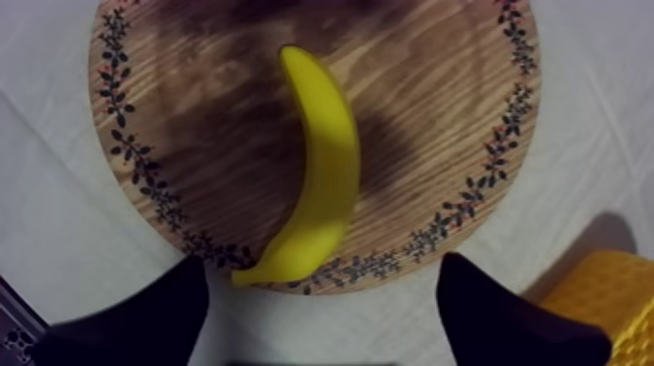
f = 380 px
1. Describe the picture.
Seen from above between two dark gripper fingers, a yellow banana lies on a round wooden board decorated with a leafy border, set on a white cloth.
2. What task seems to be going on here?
Probably picking up or placing a banana
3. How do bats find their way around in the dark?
Many bats make high-pitched sounds and listen for the echoes.
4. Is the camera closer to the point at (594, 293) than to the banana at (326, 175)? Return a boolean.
False
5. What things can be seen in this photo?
A yellow banana, a round wooden board with a leafy border, a white cloth, a textured yellow object, part of a dark object at the left edge and two dark gripper fingers.
